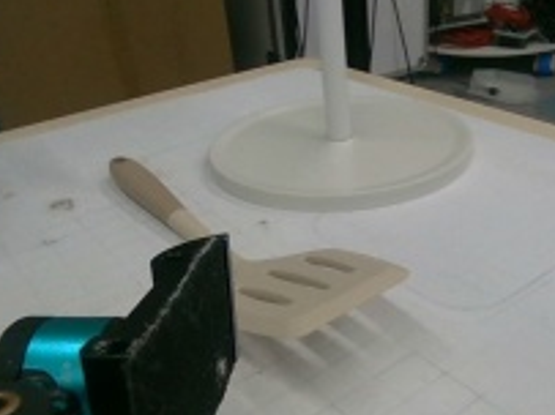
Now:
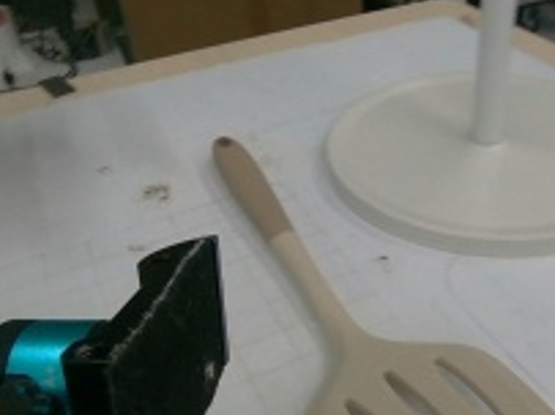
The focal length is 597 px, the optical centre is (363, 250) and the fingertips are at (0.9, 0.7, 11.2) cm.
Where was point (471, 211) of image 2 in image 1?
[331, 181]
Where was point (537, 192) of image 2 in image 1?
[381, 164]
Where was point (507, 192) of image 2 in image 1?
[357, 167]
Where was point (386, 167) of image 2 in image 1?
[260, 163]
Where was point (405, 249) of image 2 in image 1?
[281, 215]
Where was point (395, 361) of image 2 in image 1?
[274, 265]
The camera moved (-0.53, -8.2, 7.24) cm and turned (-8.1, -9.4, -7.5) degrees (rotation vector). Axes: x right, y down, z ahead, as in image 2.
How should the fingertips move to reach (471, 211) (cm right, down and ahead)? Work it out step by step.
Same point in image 1: (331, 181)
Lens distortion: small
With the camera's turn undone = (331, 181) rotated by (8.1, 9.4, 7.5) degrees = (445, 96)
Shift in y = 96 - 211 = -115 px
Pixels from centre = 96 - 250 = -154 px
Depth = (focal length * move down - pixels from centre * move ahead) / shift = (597 * (-8.2) - (-154) * 7.24) / (-115) = (-4895.4 - (-1114.96)) / (-115) = -3780.44 / (-115) = 32.9 cm
Right of the camera = (x - centre x) * depth / focal length = (471 - 363) * 32.9 / 597 = 6.0 cm
Down from the camera = (y - centre y) * depth / focal length = (211 - 250) * 32.9 / 597 = -2.1 cm
From the fingertips = (right, down, depth) - fingertips = (6.0, -2.1, 32.9) - (0.9, 0.7, 11.2) = (5.1, -2.8, 21.7) cm
Between the fingers? no
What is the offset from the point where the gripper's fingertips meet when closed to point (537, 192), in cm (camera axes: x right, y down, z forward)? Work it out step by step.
Same point in image 1: (381, 164)
Lens distortion: small
With the camera's turn undone = (381, 164) rotated by (8.1, 9.4, 7.5) degrees = (500, 83)
Shift in y = 83 - 192 = -109 px
Pixels from centre = 83 - 250 = -167 px
Depth = (focal length * move down - pixels from centre * move ahead) / shift = (597 * (-8.2) - (-167) * 7.24) / (-109) = (-4895.4 - (-1209.08)) / (-109) = -3686.32 / (-109) = 33.8 cm
Right of the camera = (x - centre x) * depth / focal length = (537 - 363) * 33.8 / 597 = 9.9 cm
Down from the camera = (y - centre y) * depth / focal length = (192 - 250) * 33.8 / 597 = -3.3 cm
From the fingertips = (right, down, depth) - fingertips = (9.9, -3.3, 33.8) - (0.9, 0.7, 11.2) = (9.0, -4.0, 22.6) cm
Between the fingers? no
